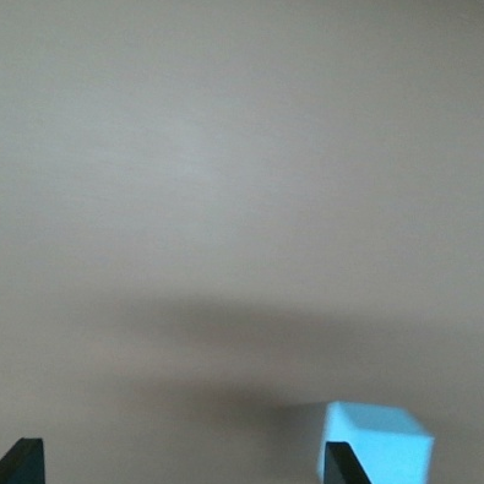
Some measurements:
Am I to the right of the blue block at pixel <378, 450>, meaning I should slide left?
nope

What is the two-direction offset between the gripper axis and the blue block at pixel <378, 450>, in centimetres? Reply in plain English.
Move the gripper 12.0 cm right and 7.3 cm down.

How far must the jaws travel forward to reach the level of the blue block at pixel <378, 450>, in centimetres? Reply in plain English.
I'd say 15.0 cm.

